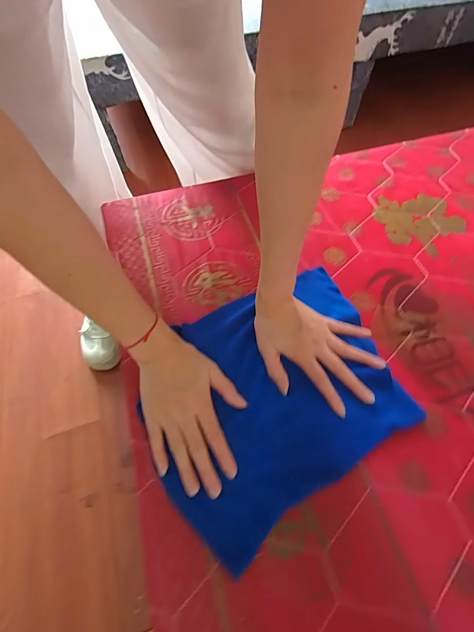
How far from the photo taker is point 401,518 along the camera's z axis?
0.34m

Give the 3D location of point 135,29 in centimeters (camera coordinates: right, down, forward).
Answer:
(-14.4, -40.6, 45.1)

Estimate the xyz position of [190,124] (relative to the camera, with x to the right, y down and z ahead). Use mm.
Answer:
(-81, -334, 554)

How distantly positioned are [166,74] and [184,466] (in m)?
0.56

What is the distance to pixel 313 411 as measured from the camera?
0.38m

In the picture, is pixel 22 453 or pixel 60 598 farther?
pixel 22 453

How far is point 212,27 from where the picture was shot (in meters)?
0.45

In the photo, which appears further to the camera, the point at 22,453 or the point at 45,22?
the point at 22,453

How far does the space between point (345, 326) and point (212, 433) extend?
0.23 m

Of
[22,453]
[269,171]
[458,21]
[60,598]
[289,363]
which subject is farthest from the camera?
[458,21]

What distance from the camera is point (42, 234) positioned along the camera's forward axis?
26.6 cm

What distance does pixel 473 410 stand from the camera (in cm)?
39.5

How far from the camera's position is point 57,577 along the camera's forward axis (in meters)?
0.58

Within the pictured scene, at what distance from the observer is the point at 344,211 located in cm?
57.1

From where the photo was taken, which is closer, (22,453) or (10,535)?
(10,535)

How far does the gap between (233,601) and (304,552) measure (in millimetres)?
80

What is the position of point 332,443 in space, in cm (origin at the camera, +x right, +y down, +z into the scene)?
(10.9, 14.6, 36.4)

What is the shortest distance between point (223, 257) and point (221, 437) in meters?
0.28

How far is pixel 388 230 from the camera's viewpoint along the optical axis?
54.6 cm

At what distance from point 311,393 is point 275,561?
17.5 centimetres

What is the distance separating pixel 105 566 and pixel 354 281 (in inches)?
26.72

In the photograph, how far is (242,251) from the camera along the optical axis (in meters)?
0.52

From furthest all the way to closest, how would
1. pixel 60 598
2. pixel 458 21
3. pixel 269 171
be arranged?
pixel 458 21, pixel 60 598, pixel 269 171
